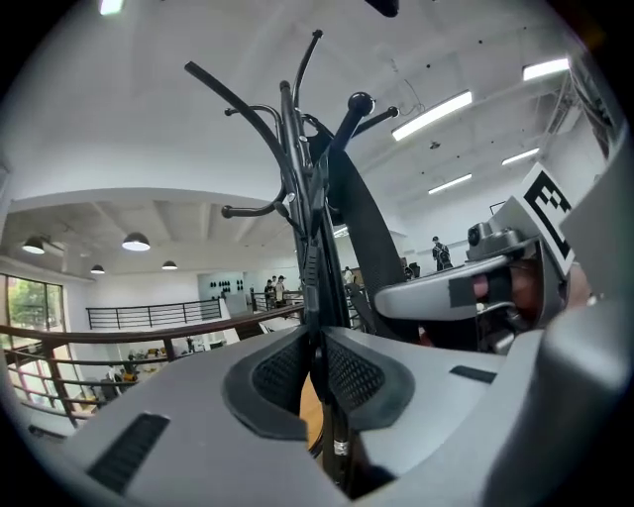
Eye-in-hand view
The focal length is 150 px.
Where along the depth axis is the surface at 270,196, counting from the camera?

1.57 meters

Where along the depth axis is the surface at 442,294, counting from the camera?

0.08 meters

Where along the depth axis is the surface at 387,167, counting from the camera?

2.99 meters

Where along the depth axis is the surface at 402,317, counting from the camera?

0.10 meters

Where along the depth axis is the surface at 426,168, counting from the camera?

2.97 meters

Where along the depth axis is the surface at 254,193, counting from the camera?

1.44 meters

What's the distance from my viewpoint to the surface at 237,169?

1.38 meters

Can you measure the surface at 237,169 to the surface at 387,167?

3.17 meters

